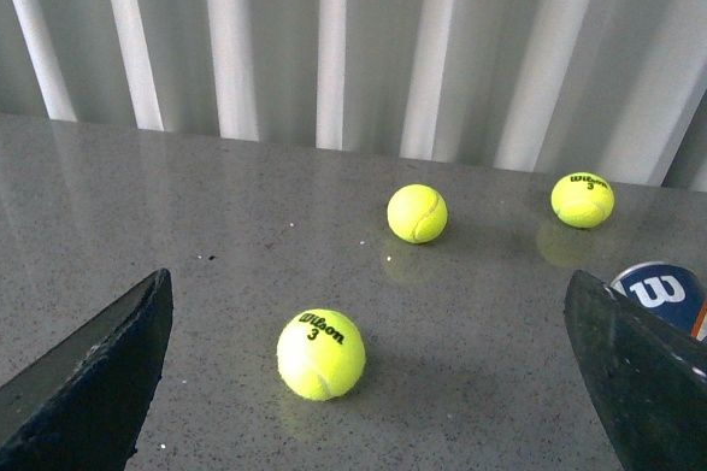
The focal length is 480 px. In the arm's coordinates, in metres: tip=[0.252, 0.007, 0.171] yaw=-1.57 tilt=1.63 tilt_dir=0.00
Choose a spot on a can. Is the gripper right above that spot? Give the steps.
Can: pixel (667, 289)
Where the gripper would land: below the image
Offset right in the image ~ 0.252 m
Offset up in the image ~ 0.199 m
Image right, in the arm's axes = (cos(yaw), sin(yaw)) = (cos(-1.57), sin(-1.57)) = (0.001, -1.000)
Image up, in the arm's axes = (-sin(yaw), cos(yaw)) = (1.000, 0.001)
Move = offset right * image right + offset up * image up = 0.252 * (0.001, -1.000) + 0.199 * (1.000, 0.001) = (0.199, -0.252) m
New position = tip + move = (0.252, 0.007) + (0.199, -0.252) = (0.451, -0.245) m
Distance to move = sqrt(0.199**2 + (-0.252)**2) = 0.321 m
Lined up (within 0.02 m)? 0.321 >= 0.02, so no
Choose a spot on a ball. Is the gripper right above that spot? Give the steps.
Ball: pixel (319, 349)
Where the gripper would land: below the image
Offset right in the image ~ -0.004 m
Offset up in the image ~ 0.182 m
Image right, in the arm's axes = (cos(yaw), sin(yaw)) = (cos(-1.57), sin(-1.57)) = (0.001, -1.000)
Image up, in the arm's axes = (-sin(yaw), cos(yaw)) = (1.000, 0.001)
Move = offset right * image right + offset up * image up = -0.004 * (0.001, -1.000) + 0.182 * (1.000, 0.001) = (0.182, 0.004) m
New position = tip + move = (0.252, 0.007) + (0.182, 0.004) = (0.434, 0.011) m
Distance to move = sqrt(0.182**2 + 0.004**2) = 0.182 m
Lined up (within 0.02 m)? 0.182 >= 0.02, so no
